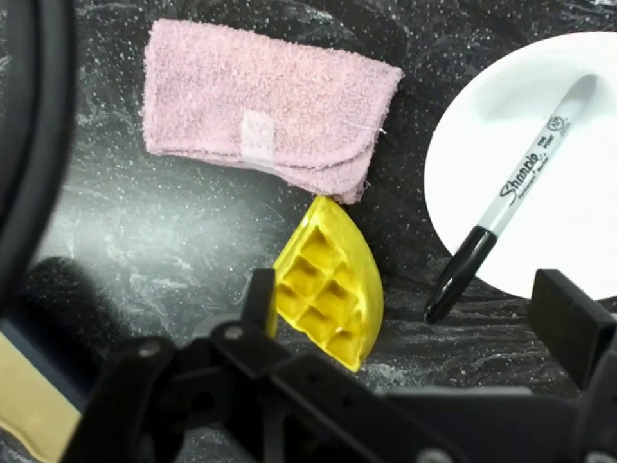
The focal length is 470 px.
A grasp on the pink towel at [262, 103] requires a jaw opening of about 0.072 metres.
